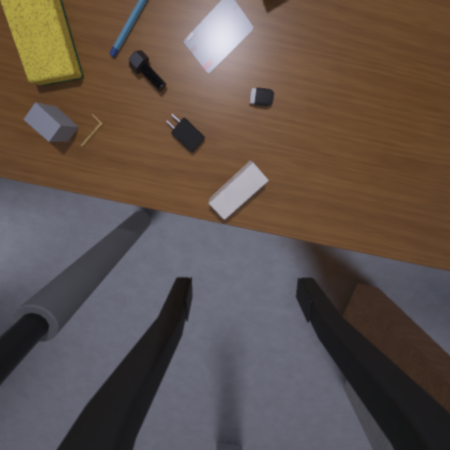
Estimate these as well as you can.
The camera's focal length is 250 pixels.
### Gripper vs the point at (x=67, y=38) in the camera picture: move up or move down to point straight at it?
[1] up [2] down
1

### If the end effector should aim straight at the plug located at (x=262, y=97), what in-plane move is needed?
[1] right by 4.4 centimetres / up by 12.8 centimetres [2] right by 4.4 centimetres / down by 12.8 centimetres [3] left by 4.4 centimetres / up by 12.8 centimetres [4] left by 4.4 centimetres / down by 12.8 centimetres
1

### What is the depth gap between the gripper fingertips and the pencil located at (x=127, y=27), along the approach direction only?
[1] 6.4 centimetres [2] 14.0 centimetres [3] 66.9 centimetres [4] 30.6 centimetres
4

